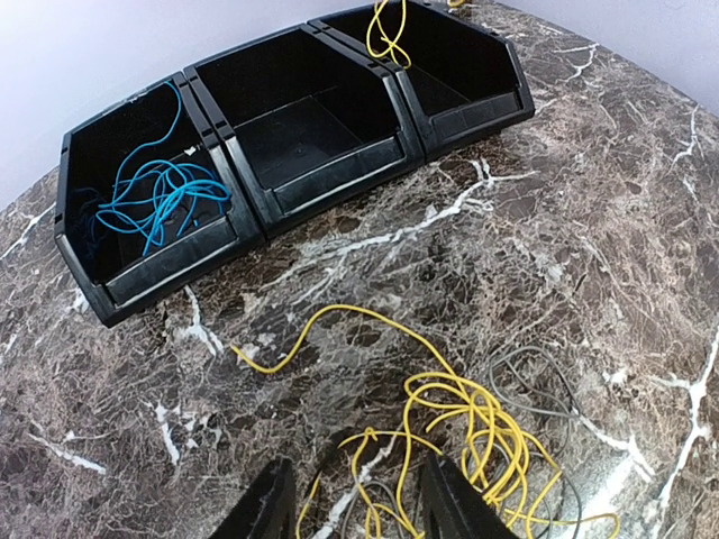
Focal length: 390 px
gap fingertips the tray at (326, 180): 0.184 m
